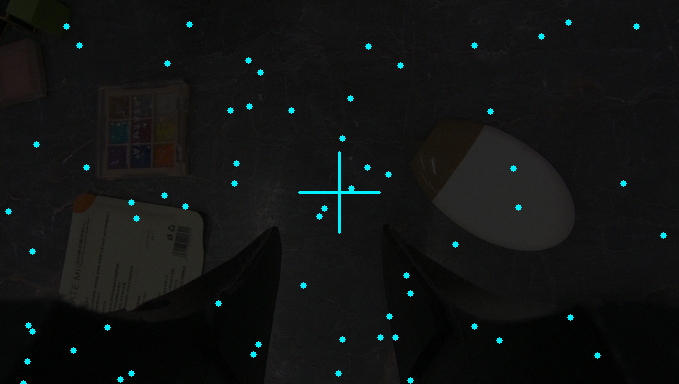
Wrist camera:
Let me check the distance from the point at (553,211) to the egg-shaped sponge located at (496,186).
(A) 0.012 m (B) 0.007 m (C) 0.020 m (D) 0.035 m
(D) 0.035 m
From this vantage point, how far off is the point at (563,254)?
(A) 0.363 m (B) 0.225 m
(B) 0.225 m
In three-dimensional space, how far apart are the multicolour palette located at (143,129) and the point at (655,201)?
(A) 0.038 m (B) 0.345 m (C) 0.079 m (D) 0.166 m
(B) 0.345 m
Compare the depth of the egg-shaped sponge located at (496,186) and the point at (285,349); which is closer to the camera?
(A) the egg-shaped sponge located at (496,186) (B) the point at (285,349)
(A) the egg-shaped sponge located at (496,186)
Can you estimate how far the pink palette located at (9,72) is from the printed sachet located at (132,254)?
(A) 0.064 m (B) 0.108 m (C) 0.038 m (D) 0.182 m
(D) 0.182 m
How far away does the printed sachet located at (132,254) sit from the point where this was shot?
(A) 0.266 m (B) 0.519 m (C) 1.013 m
(A) 0.266 m
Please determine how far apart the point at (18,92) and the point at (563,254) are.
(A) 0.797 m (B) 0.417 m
(B) 0.417 m
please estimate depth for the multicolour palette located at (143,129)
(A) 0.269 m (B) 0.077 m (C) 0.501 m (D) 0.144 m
(A) 0.269 m
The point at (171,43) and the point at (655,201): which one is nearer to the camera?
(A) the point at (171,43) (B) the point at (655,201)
(B) the point at (655,201)
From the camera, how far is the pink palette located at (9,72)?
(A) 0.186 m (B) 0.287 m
(B) 0.287 m
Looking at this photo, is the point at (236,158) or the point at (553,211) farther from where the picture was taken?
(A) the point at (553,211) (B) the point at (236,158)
(B) the point at (236,158)
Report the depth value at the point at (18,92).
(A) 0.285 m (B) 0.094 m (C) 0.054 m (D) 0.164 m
(A) 0.285 m
